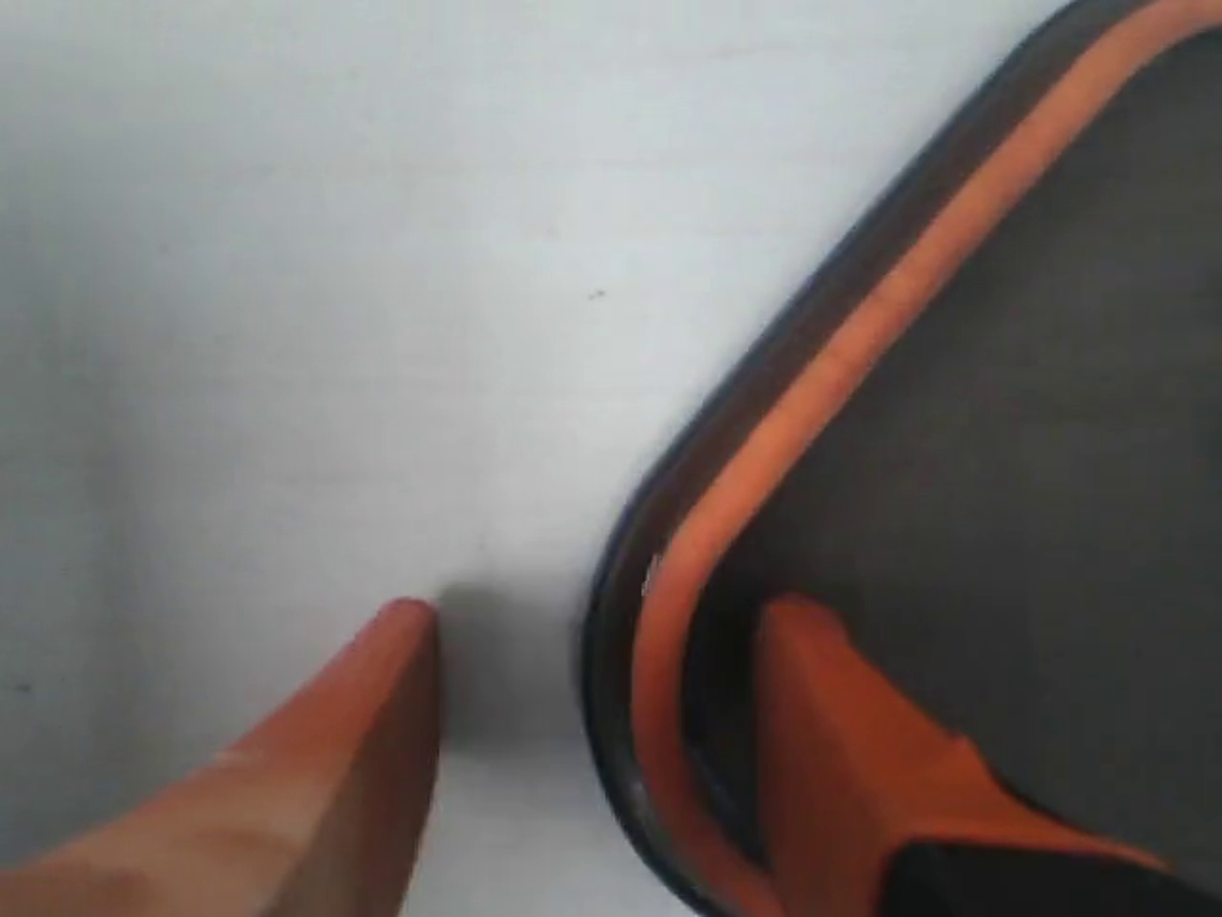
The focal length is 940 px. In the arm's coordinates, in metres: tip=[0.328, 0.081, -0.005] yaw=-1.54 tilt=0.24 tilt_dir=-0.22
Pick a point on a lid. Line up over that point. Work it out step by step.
Lid: at (1032, 423)
Going straight down, the gripper lands at: (600, 652)
Gap right in the image ≈ 0.061 m
Gap up in the image ≈ 0.031 m
Image right, in the arm's axes = (cos(yaw), sin(yaw)) = (cos(-1.54), sin(-1.54)) = (0.031, -1.000)
Image up, in the arm's axes = (-sin(yaw), cos(yaw)) = (1.000, 0.031)
Move = gap right × image right + gap up × image up = 0.061 × (0.031, -1.000) + 0.031 × (1.000, 0.031) = (0.033, -0.060) m
Target = tip + move = (0.328, 0.081) + (0.033, -0.060) = (0.361, 0.021) m
Distance to move = √(0.033² + (-0.060)²) = 0.068 m
Lined up before moving (within 0.02 m)? 0.068 ≥ 0.02, so no
